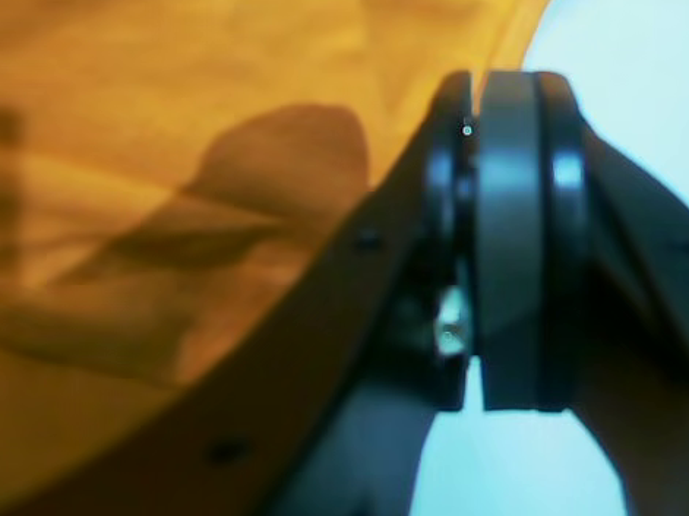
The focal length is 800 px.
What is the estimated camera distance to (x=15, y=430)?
0.512ft

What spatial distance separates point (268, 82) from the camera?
0.161 metres

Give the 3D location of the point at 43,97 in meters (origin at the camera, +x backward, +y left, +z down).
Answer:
(-0.140, 0.047, -0.026)

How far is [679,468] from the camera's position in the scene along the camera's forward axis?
0.073 metres

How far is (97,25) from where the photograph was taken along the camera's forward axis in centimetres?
14.0

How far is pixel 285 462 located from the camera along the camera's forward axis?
6.2cm

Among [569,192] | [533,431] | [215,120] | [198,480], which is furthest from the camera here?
[533,431]

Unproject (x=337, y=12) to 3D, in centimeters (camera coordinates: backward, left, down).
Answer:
(-16.5, 0.1, -5.1)

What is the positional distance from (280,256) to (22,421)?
0.053 metres

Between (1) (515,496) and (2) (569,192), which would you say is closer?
(2) (569,192)

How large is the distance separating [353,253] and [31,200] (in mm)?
77

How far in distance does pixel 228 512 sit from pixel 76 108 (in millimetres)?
102

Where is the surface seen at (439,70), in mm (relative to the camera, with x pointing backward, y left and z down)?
(-185, -22, -44)

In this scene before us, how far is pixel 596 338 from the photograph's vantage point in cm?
9.3

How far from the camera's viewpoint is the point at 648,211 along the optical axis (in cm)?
8.7

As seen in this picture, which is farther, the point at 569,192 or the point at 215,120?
the point at 215,120

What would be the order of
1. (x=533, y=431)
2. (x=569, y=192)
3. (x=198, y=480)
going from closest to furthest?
(x=198, y=480) < (x=569, y=192) < (x=533, y=431)

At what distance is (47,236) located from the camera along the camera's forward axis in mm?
147

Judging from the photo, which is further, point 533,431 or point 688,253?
point 533,431

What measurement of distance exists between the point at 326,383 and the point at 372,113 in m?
0.116

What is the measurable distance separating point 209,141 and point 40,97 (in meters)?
0.030

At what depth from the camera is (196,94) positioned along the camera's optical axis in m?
0.154

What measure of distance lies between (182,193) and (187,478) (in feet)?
0.336
